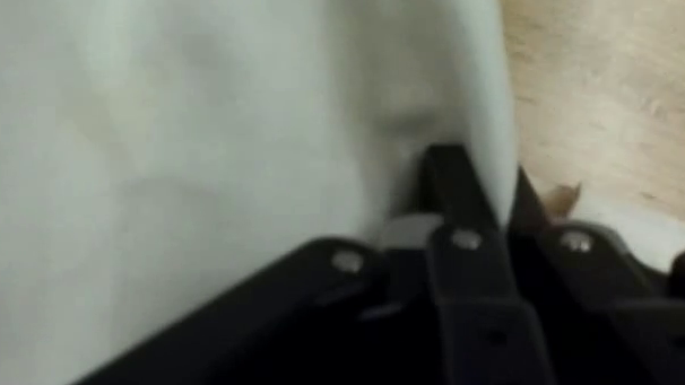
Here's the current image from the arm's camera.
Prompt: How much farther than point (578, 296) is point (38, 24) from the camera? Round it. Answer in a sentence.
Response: Relative to the camera, point (38, 24) is deeper than point (578, 296) by 7 cm.

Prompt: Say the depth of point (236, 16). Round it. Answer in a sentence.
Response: The distance between the camera and point (236, 16) comes out to 18 cm.

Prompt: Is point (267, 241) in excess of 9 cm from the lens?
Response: Yes

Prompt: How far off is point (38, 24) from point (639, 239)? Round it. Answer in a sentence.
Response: A string stretched from point (639, 239) to point (38, 24) would measure 15 cm.

